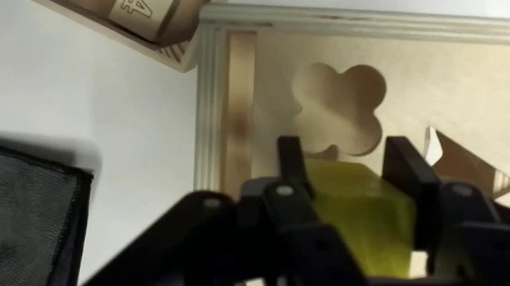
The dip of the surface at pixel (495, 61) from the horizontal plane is 5°.
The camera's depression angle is 78°.
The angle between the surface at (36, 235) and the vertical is 54°.
